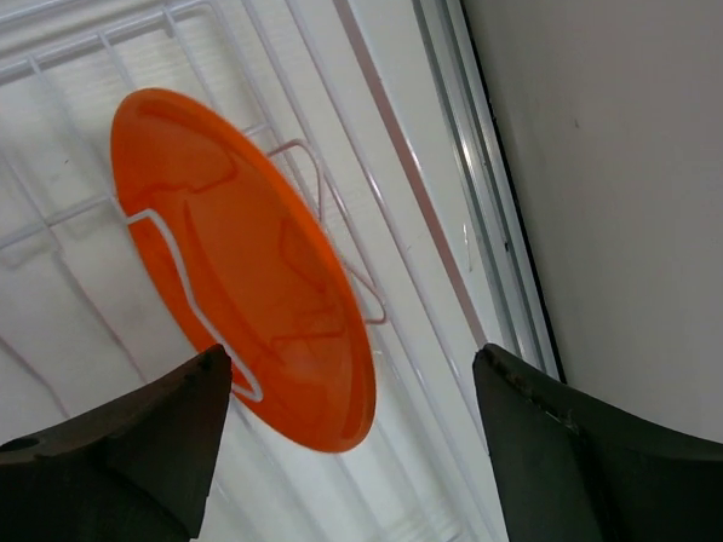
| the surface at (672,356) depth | 0.304 m |
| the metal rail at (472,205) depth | 0.311 m |
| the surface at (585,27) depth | 0.263 m |
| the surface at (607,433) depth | 0.077 m |
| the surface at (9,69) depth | 0.210 m |
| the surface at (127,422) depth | 0.085 m |
